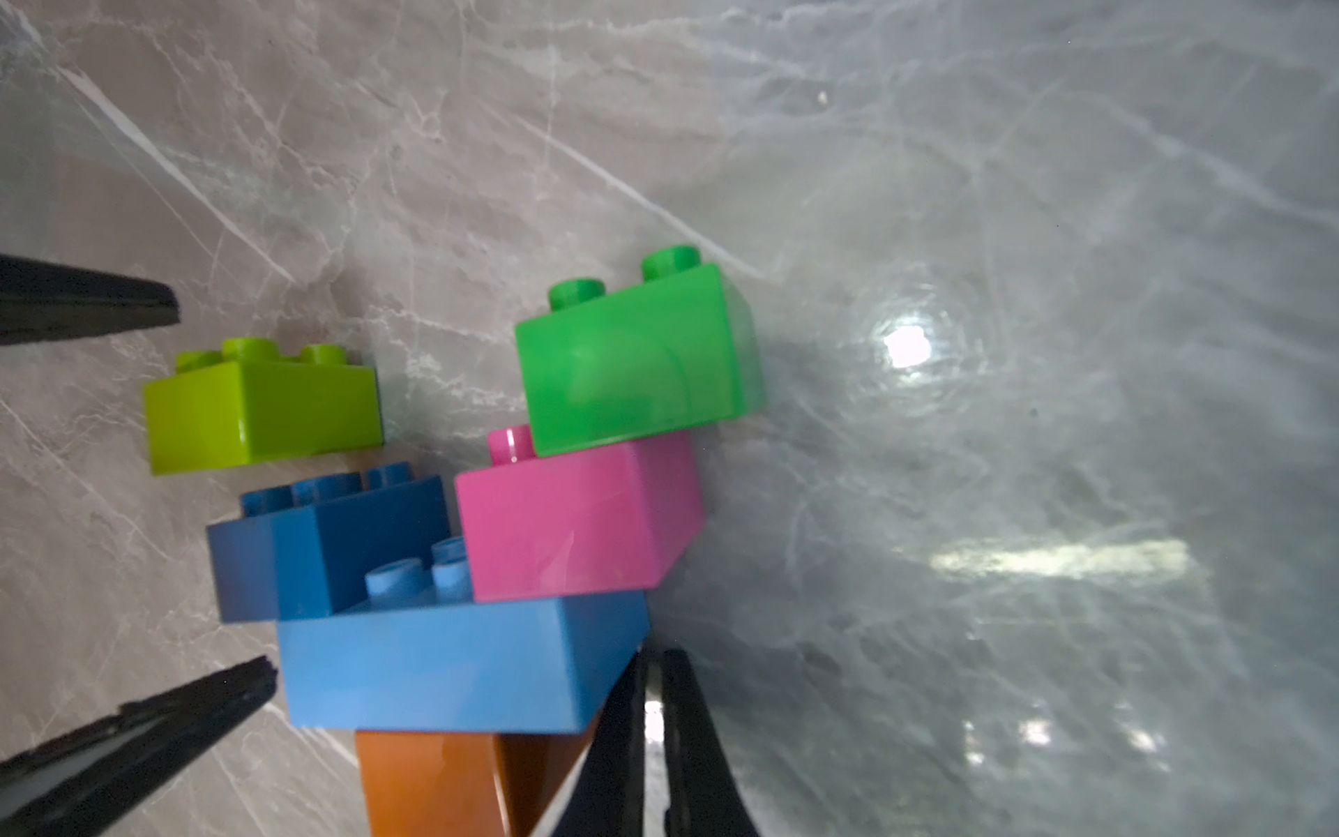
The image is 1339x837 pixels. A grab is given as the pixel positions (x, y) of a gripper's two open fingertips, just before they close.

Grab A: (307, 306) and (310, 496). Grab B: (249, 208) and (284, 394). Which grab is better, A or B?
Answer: A

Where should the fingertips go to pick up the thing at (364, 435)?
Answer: [[292, 305], [318, 502]]

